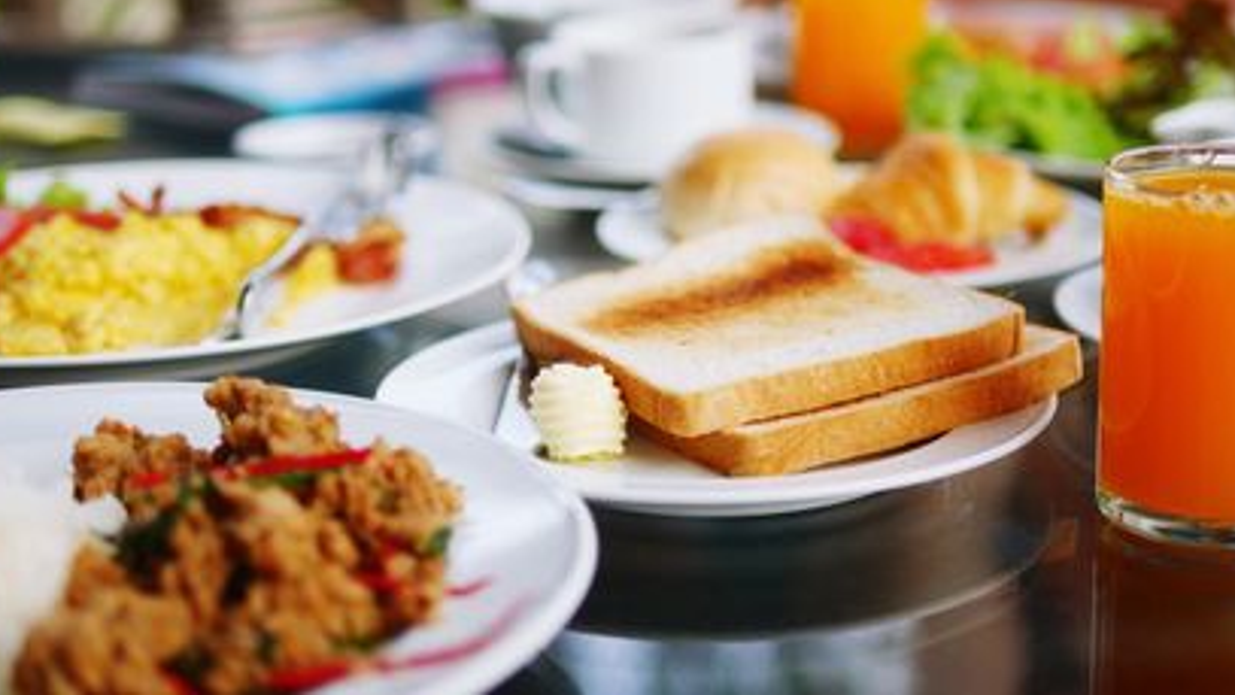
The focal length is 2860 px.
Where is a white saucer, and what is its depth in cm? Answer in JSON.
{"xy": [669, 474], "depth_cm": 74.5}
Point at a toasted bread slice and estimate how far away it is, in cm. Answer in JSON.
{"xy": [763, 329], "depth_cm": 80.3}
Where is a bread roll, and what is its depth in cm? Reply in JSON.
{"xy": [951, 195], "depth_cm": 98.7}
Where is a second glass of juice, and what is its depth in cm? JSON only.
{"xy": [1224, 344], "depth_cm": 70.9}
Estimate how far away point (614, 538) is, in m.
0.742
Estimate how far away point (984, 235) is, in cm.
99.5
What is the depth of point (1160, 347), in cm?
71.9
